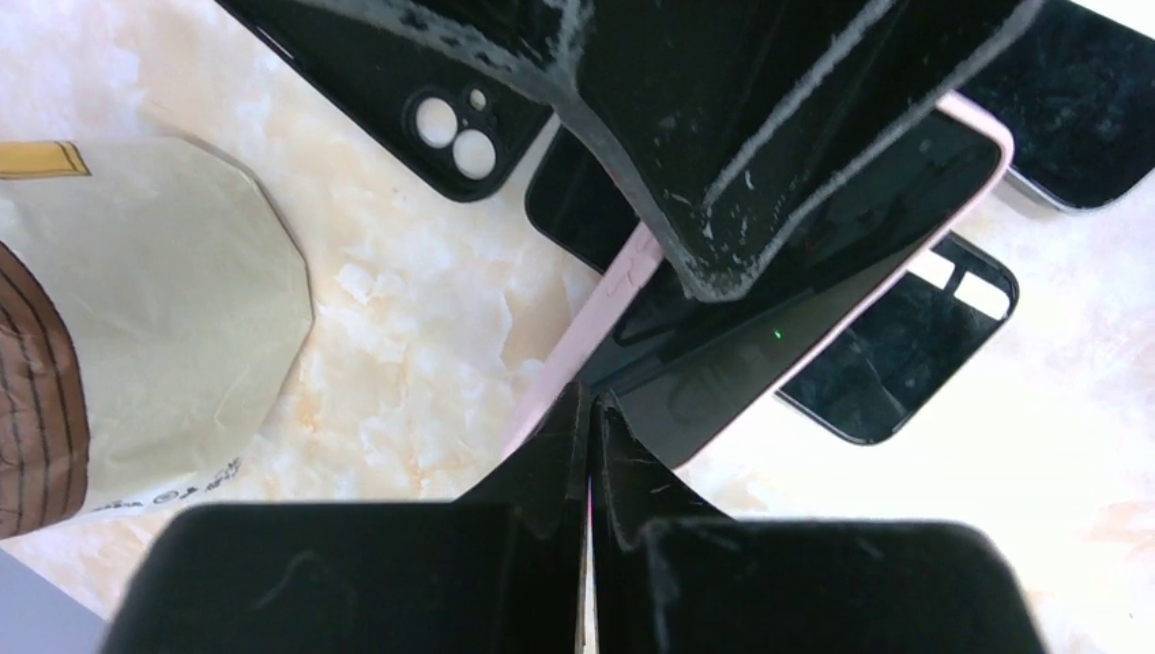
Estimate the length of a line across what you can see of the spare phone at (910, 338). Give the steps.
True span ≈ 7.0 cm
Endpoints: (824, 425), (991, 258)
Apparent span = √((991 - 824)² + (425 - 258)²) = 236 px
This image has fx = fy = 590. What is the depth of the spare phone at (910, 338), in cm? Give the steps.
Distance = focal length · true span / apparent span = 590 · 7.0 / 236 = 17.5 cm
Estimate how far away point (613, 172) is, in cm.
8.8
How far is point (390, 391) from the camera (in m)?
0.253
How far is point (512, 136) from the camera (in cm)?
20.2
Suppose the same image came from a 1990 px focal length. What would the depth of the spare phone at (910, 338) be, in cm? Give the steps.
Distance = focal length · true span / apparent span = 1990 · 7.0 / 236 = 59.0 cm
